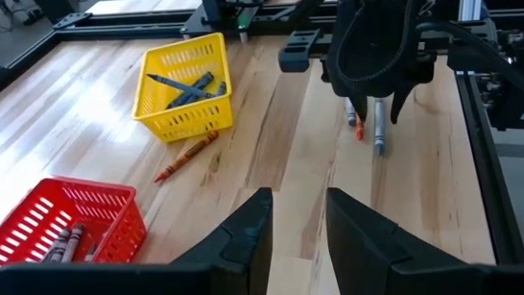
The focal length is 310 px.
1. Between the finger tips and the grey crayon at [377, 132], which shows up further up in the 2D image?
the grey crayon at [377, 132]
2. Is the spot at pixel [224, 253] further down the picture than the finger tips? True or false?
true
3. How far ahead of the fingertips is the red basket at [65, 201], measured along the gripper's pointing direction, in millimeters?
178
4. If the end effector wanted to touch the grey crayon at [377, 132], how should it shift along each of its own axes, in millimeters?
102 to the right, 42 down, 227 forward
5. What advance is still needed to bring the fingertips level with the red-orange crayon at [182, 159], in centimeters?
23.7
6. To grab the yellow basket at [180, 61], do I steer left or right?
left
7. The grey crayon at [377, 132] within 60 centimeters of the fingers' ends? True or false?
true
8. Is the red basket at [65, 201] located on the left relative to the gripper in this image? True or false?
true
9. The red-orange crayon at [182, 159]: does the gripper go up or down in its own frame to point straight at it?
down
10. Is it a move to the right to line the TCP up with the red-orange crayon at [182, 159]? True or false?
false
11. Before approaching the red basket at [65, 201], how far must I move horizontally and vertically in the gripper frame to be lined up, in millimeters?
221 to the left, 100 down
